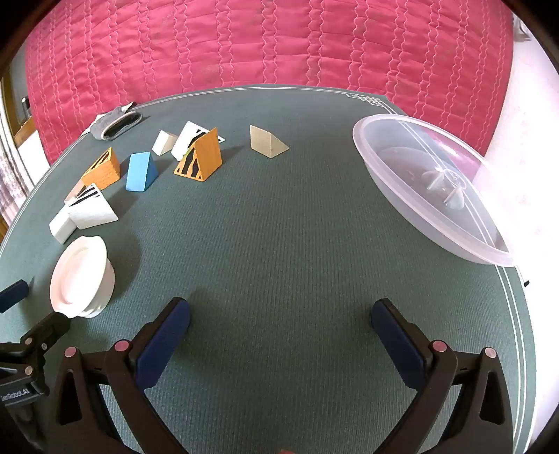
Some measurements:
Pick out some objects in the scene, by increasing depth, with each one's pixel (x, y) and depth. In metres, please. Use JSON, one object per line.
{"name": "orange triangular block", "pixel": [203, 157], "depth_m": 0.163}
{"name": "blue block", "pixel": [142, 171], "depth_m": 0.168}
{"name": "clear plastic lid", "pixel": [442, 186], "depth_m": 0.183}
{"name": "beige wooden triangular block", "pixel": [262, 141], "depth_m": 0.192}
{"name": "small white block", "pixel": [165, 141], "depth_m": 0.205}

